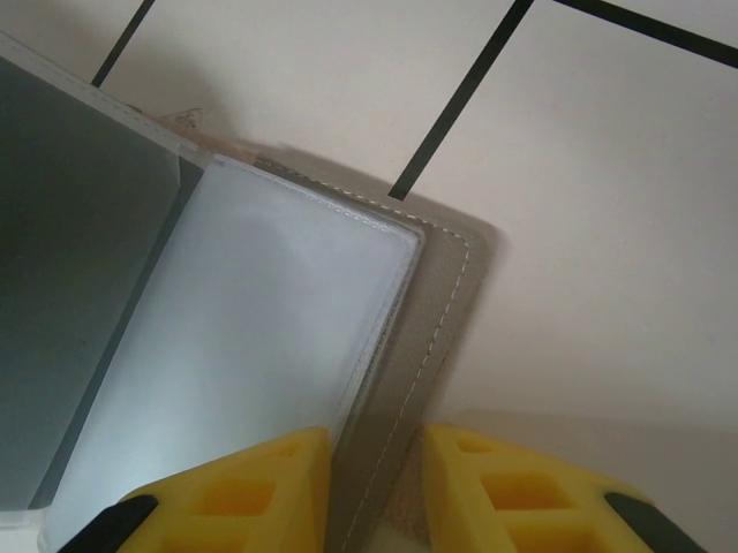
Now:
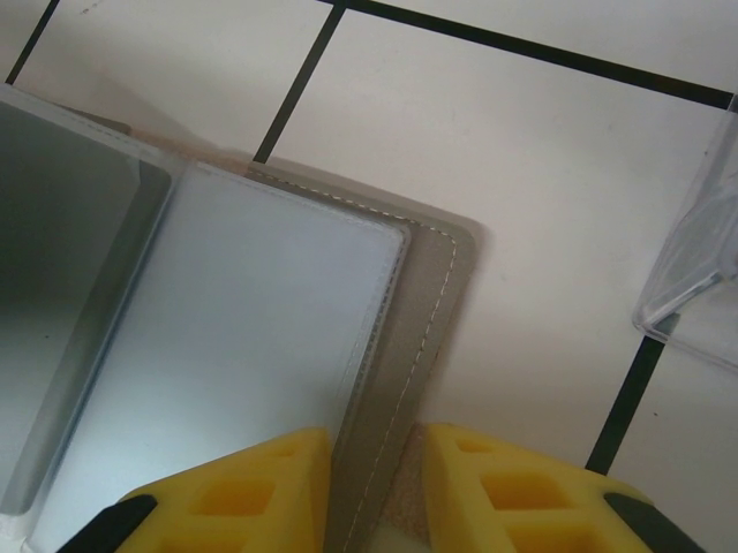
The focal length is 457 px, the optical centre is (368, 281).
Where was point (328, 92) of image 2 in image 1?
[509, 92]
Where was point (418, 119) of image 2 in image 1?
[619, 138]
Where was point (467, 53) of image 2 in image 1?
[689, 66]
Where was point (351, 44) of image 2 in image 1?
[541, 38]
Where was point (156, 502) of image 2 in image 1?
on the gripper
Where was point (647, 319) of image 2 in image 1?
out of view
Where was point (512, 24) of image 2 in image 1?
out of view
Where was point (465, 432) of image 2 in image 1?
on the gripper
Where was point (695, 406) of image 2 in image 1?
out of view
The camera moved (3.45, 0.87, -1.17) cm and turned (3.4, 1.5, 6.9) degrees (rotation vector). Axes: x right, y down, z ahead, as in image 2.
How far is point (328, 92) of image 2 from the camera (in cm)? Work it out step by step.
In image 1: (509, 92)
Lens distortion: small
Without the rotation = (509, 92) rotated by (-3.4, -1.5, -6.9) degrees = (472, 110)
Parallax in x = 472 - 328 = 144 px
Pixels from centre = 472 - 368 = 104 px
Depth = (focal length * move right - pixels from centre * move ahead) / parallax = (457 * 3.45 - 104 * (-1.17)) / 144 = (1576.65 - (-121.68)) / 144 = 1698.33 / 144 = 11.8 cm
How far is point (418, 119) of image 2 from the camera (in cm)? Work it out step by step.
In image 1: (619, 138)
Lens distortion: small
Without the rotation = (619, 138) rotated by (-3.4, -1.5, -6.9) degrees = (583, 142)
Parallax in x = 583 - 418 = 165 px
Pixels from centre = 583 - 368 = 215 px
Depth = (focal length * move right - pixels from centre * move ahead) / parallax = (457 * 3.45 - 215 * (-1.17)) / 165 = (1576.65 - (-251.55)) / 165 = 1828.2 / 165 = 11.1 cm
